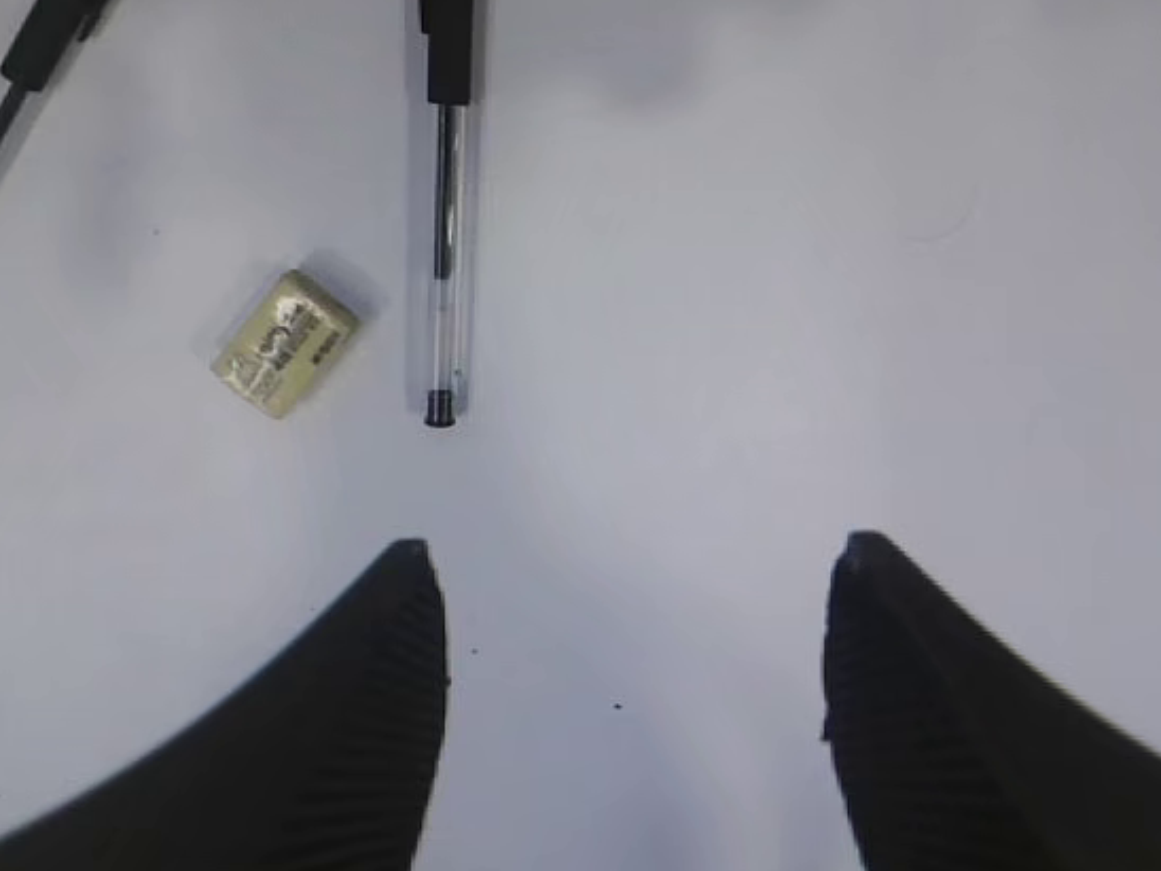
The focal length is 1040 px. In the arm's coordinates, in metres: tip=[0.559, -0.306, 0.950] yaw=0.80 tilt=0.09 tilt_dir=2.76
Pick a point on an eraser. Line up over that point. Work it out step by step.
Eraser: pixel (284, 340)
Spot straight below the gripper: (639, 244)
Offset right in the picture ~ -0.089 m
Offset up in the picture ~ -0.022 m
Picture right, in the arm's axes = (cos(yaw), sin(yaw)) = (cos(0.80), sin(0.80)) = (0.697, 0.717)
Picture up, in the arm's axes = (-sin(yaw), cos(yaw)) = (-0.717, 0.697)
Move = offset right * picture right + offset up * picture up = -0.089 * (0.697, 0.717) + (-0.022) * (-0.717, 0.697) = (-0.046, -0.079) m
New position = tip + move = (0.559, -0.306) + (-0.046, -0.079) = (0.513, -0.385) m
Length of the move = sqrt((-0.046)**2 + (-0.079)**2) = 0.091 m
Lined up before the move (within 0.02 m)? 0.091 >= 0.02, so no
